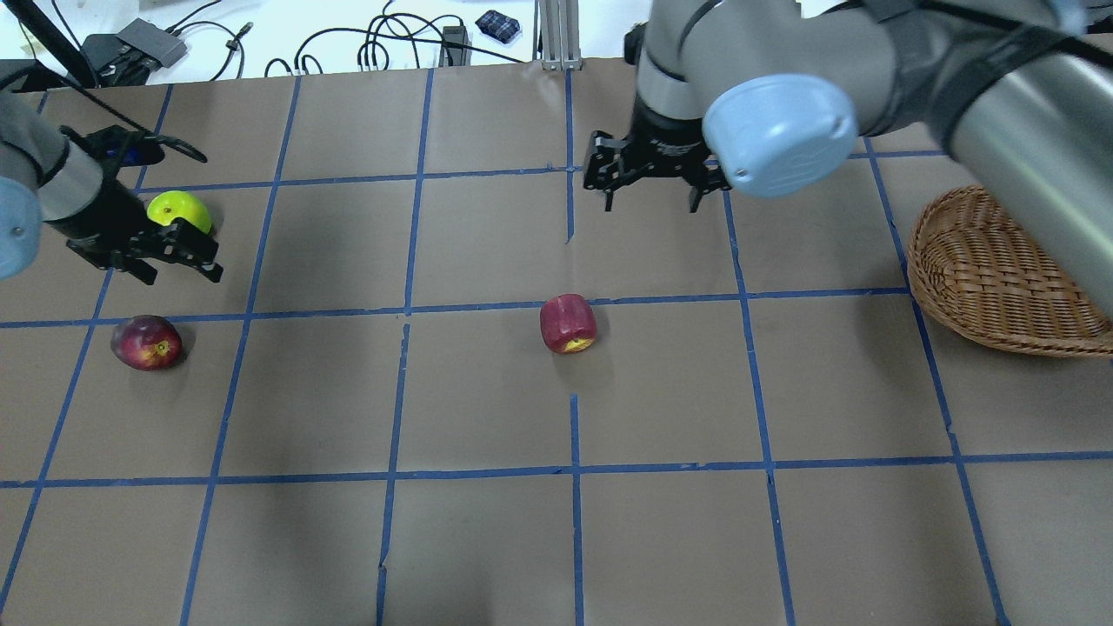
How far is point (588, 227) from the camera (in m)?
0.938
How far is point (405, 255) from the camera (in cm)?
93.8
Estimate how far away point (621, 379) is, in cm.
83.0
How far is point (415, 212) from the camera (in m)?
0.962
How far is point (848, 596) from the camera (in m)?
0.714
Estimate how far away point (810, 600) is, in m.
0.712
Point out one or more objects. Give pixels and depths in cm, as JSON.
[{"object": "dark red apple", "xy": [146, 342], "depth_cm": 82.0}, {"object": "aluminium frame post", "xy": [556, 23], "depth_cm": 98.0}, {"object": "black cable bundle", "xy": [403, 31], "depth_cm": 122.5}, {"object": "black power brick", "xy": [456, 48], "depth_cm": 117.7}, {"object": "dark checkered pouch", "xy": [504, 29], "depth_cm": 120.5}, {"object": "grey box device", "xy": [130, 56], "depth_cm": 122.8}]
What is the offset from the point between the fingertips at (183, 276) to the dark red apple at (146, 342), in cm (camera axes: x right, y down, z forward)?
-8.5, 8.7, 5.8
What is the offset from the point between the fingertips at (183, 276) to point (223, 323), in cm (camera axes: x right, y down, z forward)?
-2.6, 6.3, 13.9
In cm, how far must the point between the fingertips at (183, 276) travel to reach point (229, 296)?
15.9
